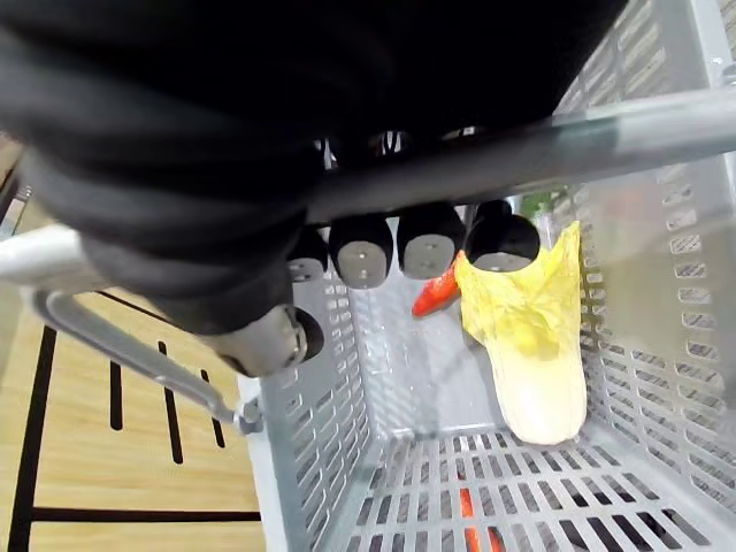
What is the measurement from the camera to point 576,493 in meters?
0.235

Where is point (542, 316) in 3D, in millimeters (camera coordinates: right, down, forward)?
(148, 22, 280)

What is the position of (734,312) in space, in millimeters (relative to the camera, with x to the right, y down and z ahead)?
(164, 10, 148)

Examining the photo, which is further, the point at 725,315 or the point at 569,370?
the point at 569,370

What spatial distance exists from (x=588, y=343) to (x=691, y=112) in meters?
0.263

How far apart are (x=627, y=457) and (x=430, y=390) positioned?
0.159m

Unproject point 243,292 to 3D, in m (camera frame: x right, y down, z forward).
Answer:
(-0.022, 0.001, 0.067)

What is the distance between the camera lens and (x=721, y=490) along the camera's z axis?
179 millimetres

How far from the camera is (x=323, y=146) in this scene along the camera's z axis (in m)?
0.070

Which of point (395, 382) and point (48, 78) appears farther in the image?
point (395, 382)

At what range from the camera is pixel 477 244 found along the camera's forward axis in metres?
0.096

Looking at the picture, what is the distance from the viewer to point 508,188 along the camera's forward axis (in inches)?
3.06

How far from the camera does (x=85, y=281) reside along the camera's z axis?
0.294 feet

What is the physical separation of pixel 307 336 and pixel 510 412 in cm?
25.0

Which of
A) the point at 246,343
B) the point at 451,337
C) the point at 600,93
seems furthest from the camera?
the point at 451,337

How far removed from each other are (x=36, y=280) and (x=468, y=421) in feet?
1.129

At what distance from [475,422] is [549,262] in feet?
0.554

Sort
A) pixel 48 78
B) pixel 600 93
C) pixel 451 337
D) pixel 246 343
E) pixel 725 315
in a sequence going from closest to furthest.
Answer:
pixel 48 78 < pixel 246 343 < pixel 725 315 < pixel 600 93 < pixel 451 337

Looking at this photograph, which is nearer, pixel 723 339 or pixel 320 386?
pixel 723 339

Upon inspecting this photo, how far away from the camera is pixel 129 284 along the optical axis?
0.059 meters

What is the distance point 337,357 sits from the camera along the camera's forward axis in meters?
0.297

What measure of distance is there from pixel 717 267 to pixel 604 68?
131 millimetres

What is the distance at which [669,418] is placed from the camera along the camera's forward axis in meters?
0.212
